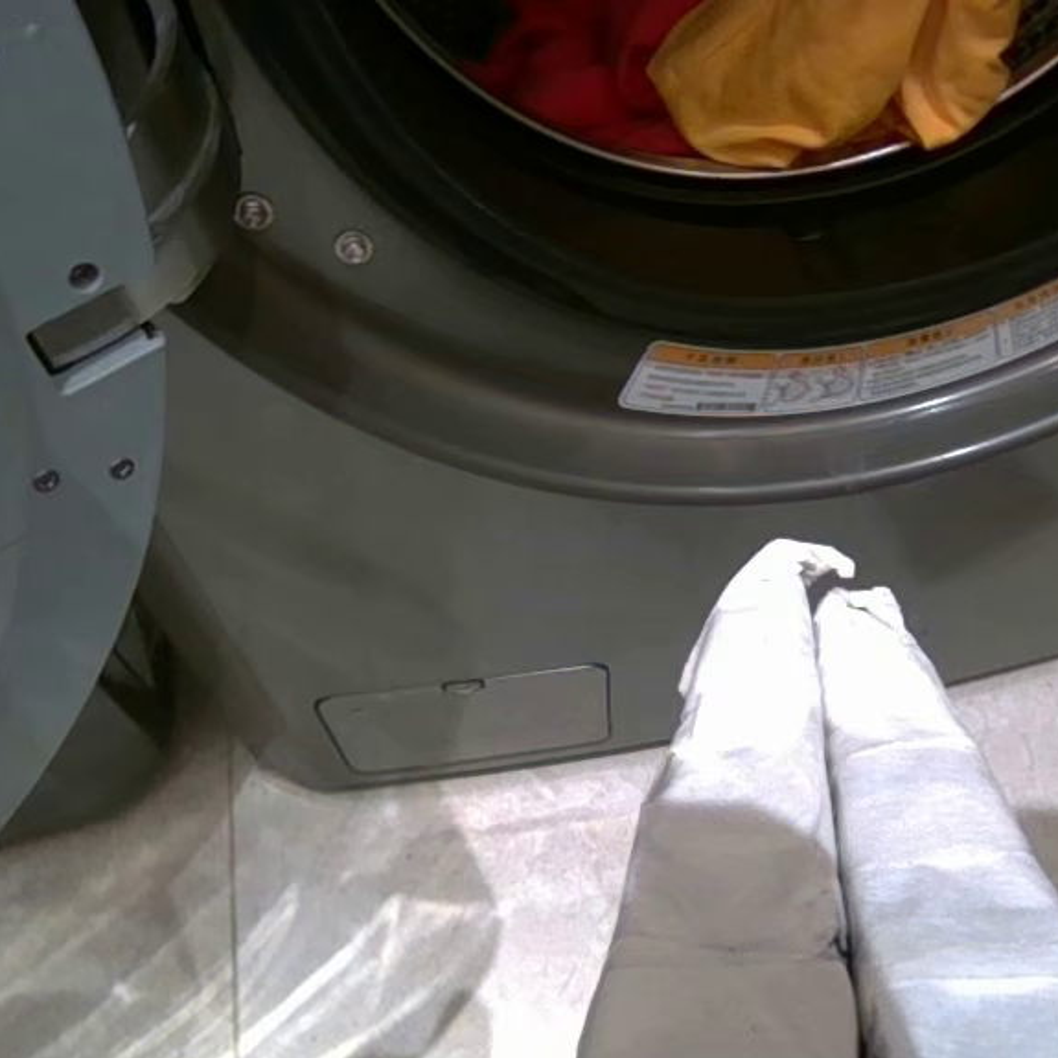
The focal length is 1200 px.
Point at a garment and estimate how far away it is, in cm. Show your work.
Pixel: (777, 70)
Edges: (654, 83), (1005, 83)
Size in pixels = 1005 - 654 = 351 px
Physical size ≈ 14.7 cm
Depth = focal length × physical size / size in pixels = 1200 × 14.7 / 351 = 50.3 cm
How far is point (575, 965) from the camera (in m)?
0.708
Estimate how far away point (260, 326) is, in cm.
39.6
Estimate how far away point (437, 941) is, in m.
0.712
